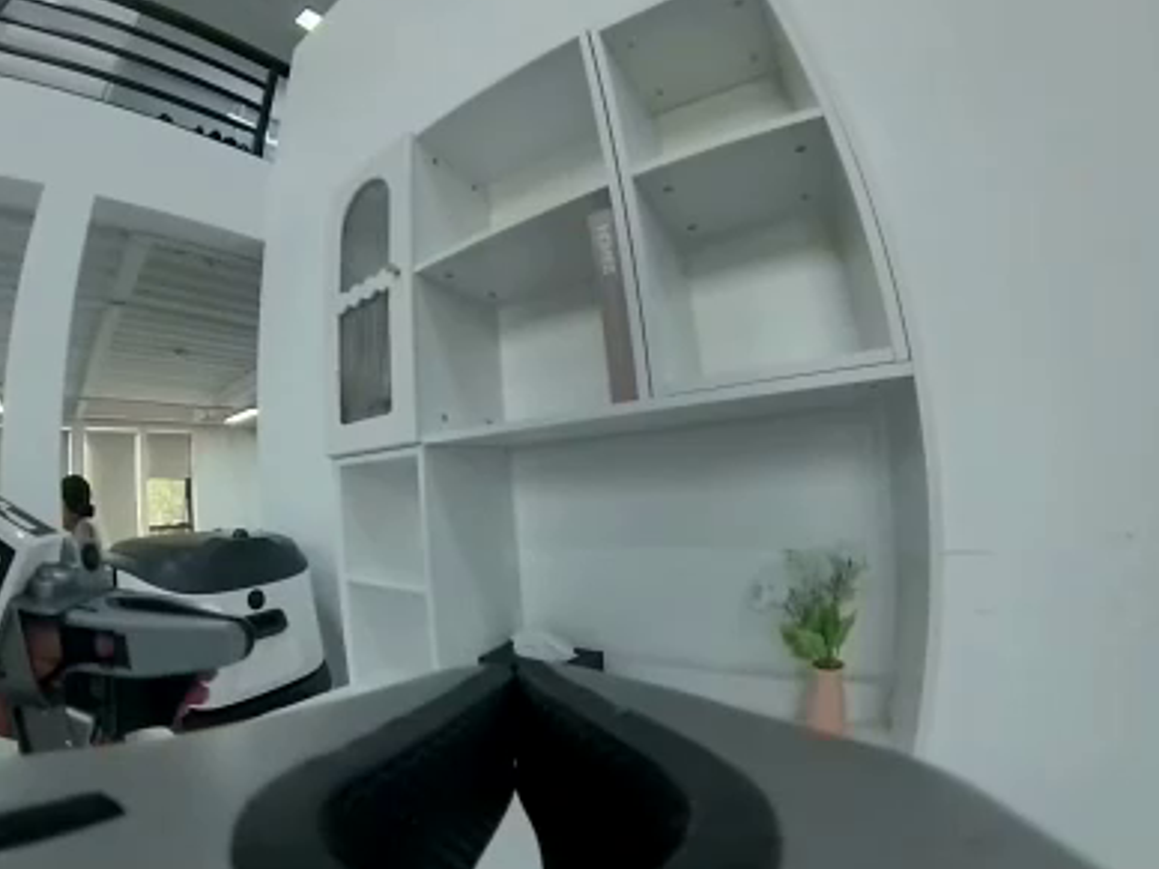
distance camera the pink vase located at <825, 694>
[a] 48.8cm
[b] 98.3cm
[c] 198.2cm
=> a
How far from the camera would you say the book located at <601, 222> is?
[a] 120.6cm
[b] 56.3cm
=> b
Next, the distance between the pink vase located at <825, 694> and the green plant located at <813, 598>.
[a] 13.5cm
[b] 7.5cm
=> a
